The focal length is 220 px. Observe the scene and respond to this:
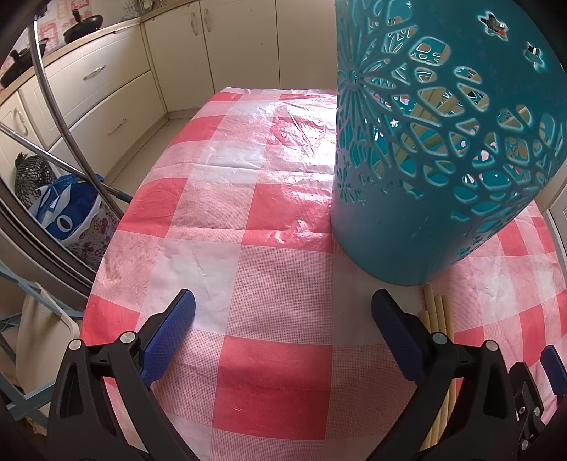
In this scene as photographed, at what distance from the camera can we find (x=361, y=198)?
9.2 cm

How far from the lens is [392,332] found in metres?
0.083

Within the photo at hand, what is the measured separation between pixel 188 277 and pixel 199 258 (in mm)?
14

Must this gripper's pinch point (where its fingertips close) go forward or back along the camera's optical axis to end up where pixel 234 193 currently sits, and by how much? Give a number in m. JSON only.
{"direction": "forward", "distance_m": 0.031}

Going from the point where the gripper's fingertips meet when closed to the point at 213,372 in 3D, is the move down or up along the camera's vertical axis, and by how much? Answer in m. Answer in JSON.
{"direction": "down", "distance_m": 0.039}

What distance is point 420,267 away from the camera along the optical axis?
0.310 ft

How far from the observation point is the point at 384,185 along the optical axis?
0.241 feet

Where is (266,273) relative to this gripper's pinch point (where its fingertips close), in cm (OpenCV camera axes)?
(-0.9, -1.0, -0.6)

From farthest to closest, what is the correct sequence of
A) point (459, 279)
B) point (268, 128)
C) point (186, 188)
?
point (268, 128) → point (186, 188) → point (459, 279)

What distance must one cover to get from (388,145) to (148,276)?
0.148m

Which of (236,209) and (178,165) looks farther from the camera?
(178,165)

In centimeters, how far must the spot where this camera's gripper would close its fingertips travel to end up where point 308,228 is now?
4.2

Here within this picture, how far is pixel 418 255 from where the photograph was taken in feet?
0.283

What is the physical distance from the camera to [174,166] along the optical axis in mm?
180

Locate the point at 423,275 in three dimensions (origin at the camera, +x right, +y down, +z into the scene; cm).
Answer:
(7.9, 2.5, 10.2)

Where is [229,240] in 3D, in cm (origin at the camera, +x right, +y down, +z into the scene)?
(-3.4, 0.6, 13.8)

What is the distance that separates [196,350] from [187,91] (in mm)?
1349

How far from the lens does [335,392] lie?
85 millimetres

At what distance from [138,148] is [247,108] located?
1139 mm

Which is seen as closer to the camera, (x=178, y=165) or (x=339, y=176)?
(x=339, y=176)

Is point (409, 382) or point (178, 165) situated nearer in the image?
point (409, 382)

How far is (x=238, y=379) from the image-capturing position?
9.0 cm

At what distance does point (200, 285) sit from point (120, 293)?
62mm

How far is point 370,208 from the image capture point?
0.293 ft

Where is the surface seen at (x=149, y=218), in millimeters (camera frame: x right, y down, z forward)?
(-104, -10, 149)

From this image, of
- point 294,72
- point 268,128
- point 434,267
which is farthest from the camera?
point 294,72

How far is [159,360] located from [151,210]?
12.3cm
